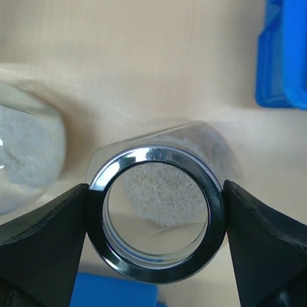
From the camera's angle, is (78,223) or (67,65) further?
(67,65)

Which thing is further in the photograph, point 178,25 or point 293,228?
point 178,25

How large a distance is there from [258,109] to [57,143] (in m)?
0.16

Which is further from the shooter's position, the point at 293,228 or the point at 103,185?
the point at 103,185

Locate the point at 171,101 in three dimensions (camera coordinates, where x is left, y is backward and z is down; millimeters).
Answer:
(-15, -232, -43)

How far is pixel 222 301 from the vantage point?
0.25 m

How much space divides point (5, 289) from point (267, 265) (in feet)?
0.23

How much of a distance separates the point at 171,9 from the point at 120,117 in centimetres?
9.5

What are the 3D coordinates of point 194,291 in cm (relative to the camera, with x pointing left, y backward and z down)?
(-3.6, -24.9, 12.3)

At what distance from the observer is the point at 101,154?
240 millimetres

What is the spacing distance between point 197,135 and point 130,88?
0.07 m

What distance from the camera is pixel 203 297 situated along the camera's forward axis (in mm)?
249

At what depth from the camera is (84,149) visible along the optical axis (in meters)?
0.24

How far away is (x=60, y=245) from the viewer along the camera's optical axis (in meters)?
0.11

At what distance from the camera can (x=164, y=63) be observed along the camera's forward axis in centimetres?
22.9

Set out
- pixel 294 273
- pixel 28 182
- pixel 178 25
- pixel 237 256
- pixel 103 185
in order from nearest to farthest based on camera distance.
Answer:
pixel 294 273, pixel 237 256, pixel 103 185, pixel 28 182, pixel 178 25

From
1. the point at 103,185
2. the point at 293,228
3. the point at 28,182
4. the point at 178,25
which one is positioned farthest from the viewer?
the point at 178,25

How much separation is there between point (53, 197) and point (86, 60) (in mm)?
121

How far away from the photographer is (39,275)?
9.5 centimetres

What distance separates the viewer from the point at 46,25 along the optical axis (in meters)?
0.23

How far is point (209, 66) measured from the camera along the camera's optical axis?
225 millimetres

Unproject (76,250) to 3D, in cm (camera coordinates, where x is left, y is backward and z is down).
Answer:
(3.5, -13.1, 4.4)
